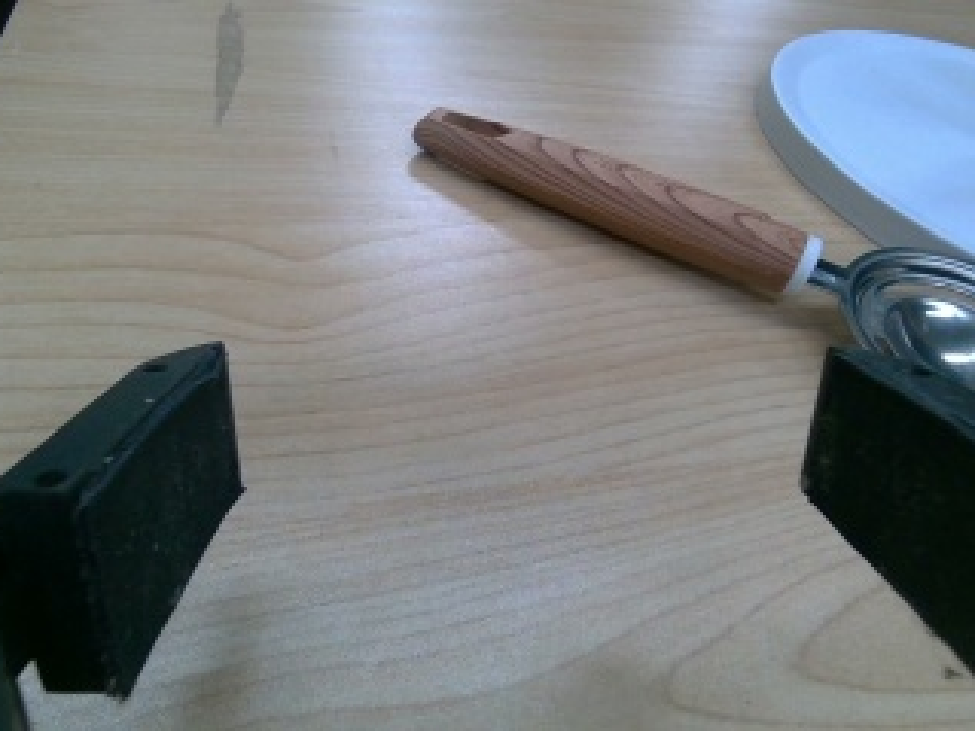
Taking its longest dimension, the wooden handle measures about 12 centimeters.
